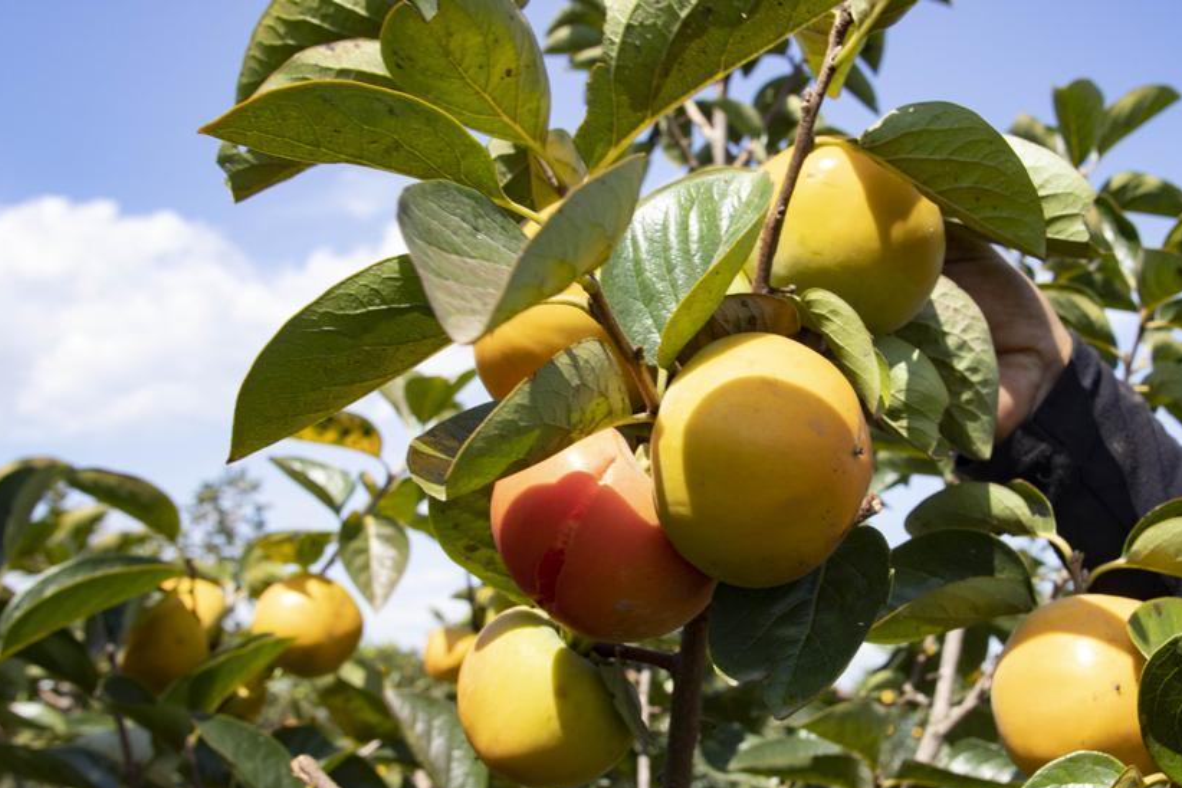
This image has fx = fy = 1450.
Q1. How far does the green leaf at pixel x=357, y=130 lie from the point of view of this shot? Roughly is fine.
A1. Roughly 43 cm from the viewpoint.

